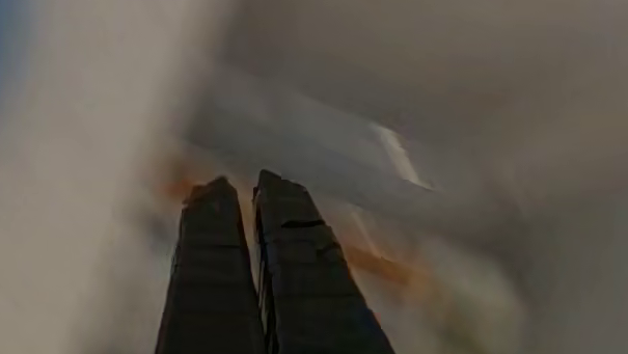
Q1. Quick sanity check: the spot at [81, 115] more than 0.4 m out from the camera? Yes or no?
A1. No.

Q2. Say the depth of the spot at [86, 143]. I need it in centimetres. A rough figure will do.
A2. The spot at [86, 143] sits about 21 cm away.

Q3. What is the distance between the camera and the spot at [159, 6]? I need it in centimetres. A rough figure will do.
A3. Looks like 23 cm.

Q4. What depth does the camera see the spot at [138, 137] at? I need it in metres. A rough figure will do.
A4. It's 0.22 m away.

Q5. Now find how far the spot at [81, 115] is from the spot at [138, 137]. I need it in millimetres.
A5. They're about 20 mm apart.

